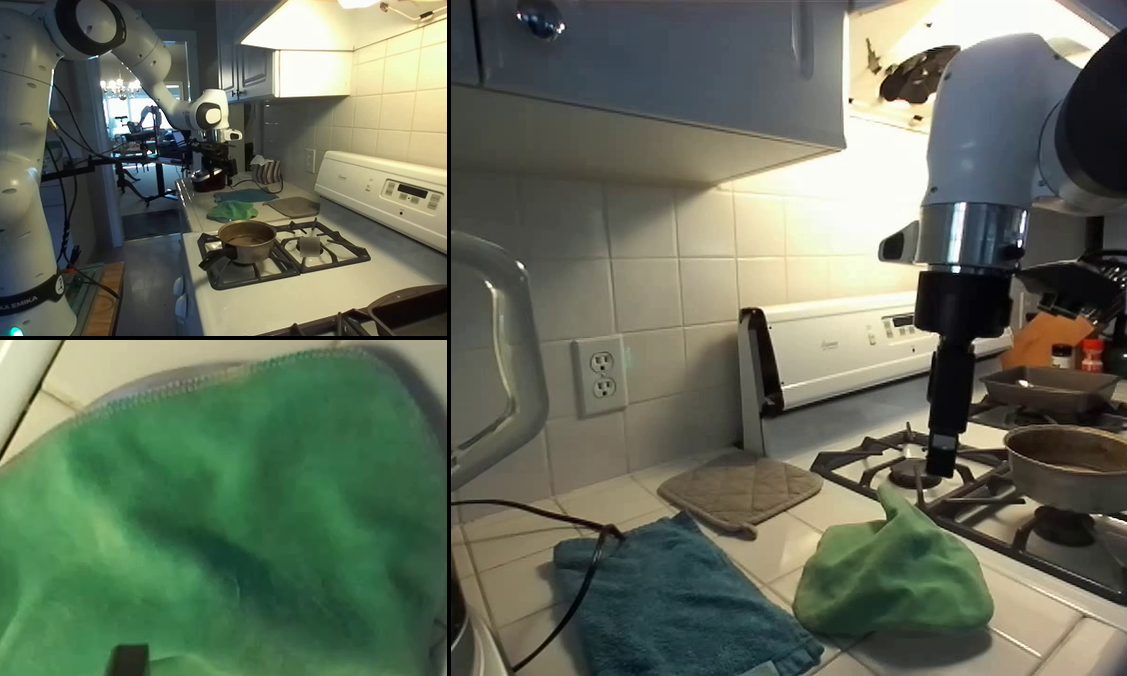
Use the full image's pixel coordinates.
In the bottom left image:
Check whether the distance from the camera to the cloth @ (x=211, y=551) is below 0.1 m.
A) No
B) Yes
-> A
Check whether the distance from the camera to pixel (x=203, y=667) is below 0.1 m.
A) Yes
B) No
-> B
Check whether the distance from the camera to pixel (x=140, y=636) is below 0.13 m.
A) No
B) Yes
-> A
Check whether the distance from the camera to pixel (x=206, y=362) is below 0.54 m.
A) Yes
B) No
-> A
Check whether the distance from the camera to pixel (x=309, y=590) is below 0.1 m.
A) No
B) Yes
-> A
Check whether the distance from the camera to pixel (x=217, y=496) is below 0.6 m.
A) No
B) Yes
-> B
